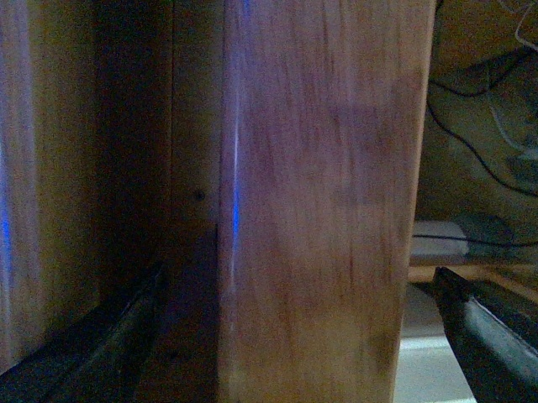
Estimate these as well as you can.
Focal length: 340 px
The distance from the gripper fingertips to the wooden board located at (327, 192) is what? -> The wooden board located at (327, 192) is 33 millimetres away.
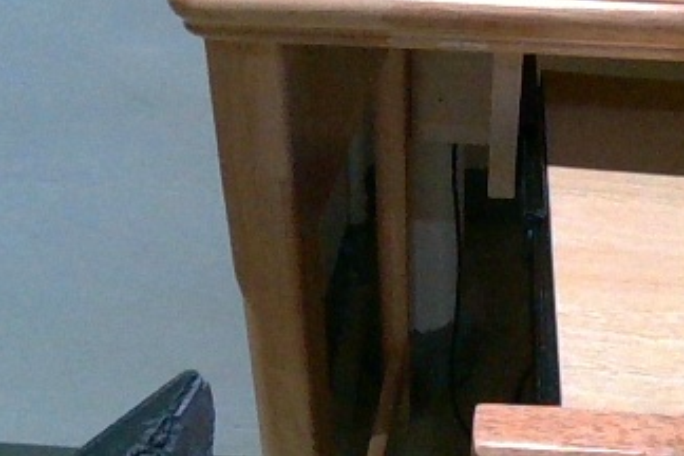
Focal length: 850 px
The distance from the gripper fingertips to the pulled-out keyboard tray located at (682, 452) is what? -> The pulled-out keyboard tray located at (682, 452) is 129 millimetres away.
